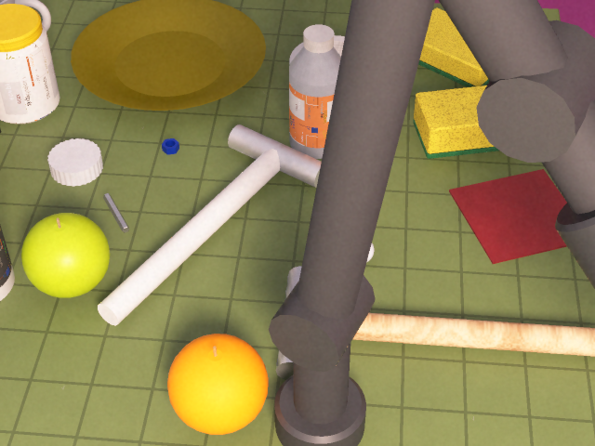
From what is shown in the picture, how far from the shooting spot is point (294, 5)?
129.5cm

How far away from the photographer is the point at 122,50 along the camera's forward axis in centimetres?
122.0

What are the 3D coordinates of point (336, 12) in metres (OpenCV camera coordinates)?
(0.048, -0.262, 1.284)

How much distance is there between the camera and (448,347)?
0.91 m

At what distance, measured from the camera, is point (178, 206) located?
3.406 feet

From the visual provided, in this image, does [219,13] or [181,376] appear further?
[219,13]

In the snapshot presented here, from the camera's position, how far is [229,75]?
1.18 m

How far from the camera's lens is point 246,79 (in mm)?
1151

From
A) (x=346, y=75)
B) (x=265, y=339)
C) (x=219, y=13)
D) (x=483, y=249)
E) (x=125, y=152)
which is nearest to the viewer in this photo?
(x=346, y=75)

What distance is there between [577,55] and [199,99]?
0.62 m

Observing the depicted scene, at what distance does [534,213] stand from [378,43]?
0.53m

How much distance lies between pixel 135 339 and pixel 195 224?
0.13 m

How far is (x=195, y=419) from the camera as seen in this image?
80.8 centimetres

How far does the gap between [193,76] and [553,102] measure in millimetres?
692

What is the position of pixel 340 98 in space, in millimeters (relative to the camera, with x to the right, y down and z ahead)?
(24, -70, 582)

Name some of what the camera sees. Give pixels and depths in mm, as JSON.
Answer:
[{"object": "sponge", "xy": [450, 123], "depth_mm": 1067}, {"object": "tile", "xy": [512, 215], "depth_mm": 1026}]

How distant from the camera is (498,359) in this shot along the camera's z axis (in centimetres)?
90.2

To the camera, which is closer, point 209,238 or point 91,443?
point 91,443
